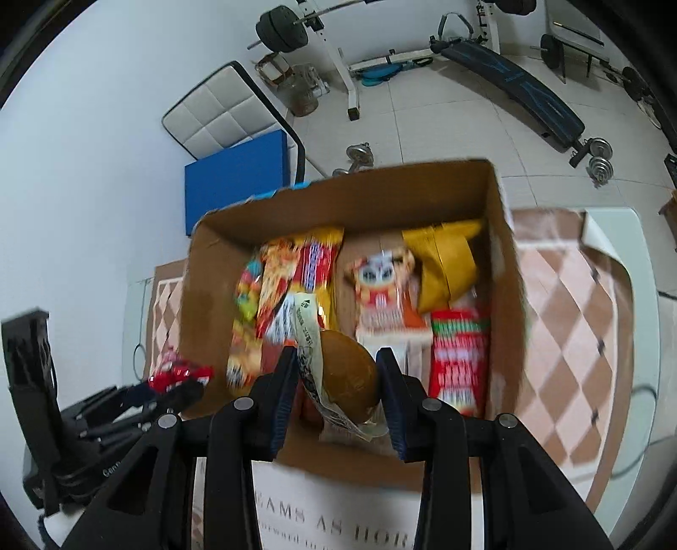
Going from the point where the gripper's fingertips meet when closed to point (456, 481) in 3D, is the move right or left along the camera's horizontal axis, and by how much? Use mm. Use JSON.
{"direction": "right", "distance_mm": 26}

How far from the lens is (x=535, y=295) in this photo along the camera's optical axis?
0.725ft

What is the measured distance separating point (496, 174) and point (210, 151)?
105.2 centimetres

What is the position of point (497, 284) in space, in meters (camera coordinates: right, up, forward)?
(0.140, 0.002, 0.197)

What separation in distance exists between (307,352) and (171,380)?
17.1cm

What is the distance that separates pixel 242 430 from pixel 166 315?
20.83 inches

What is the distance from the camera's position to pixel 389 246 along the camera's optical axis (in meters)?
0.294

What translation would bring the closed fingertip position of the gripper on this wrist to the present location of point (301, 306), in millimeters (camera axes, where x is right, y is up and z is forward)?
(-16, 29, -23)

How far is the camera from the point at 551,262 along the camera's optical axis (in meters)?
0.217

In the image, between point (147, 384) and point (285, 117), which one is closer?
point (147, 384)

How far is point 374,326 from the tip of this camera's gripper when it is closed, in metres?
0.123

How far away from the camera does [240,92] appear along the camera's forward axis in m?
0.634

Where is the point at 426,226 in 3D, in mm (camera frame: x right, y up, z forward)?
(100, 68, 274)

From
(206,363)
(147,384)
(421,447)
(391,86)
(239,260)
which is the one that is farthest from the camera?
(391,86)

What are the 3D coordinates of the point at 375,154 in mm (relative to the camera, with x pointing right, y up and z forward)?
(199, 695, 1229)

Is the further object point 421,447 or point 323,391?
point 323,391

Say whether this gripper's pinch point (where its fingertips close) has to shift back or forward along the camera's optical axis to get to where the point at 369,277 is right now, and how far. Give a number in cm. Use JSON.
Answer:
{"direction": "forward", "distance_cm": 12.9}

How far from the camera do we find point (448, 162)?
0.175m

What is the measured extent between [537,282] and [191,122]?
3.582 feet

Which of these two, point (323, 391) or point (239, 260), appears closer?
point (323, 391)

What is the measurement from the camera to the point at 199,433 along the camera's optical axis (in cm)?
6.2

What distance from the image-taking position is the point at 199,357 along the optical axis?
0.290 meters

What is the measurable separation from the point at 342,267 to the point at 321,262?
3.3cm

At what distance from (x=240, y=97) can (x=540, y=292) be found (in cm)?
94.2

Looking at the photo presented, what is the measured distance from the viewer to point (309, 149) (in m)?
1.445

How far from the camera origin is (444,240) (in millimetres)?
218

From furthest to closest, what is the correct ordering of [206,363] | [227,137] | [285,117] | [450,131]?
[285,117], [450,131], [227,137], [206,363]
